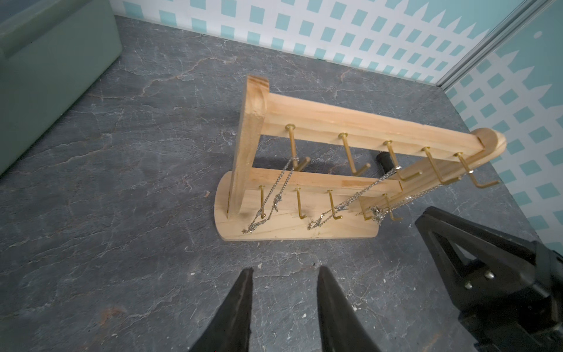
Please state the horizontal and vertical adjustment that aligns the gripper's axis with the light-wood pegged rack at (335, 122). right 36 mm, up 54 mm
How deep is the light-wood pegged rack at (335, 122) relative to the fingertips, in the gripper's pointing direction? ~74 mm
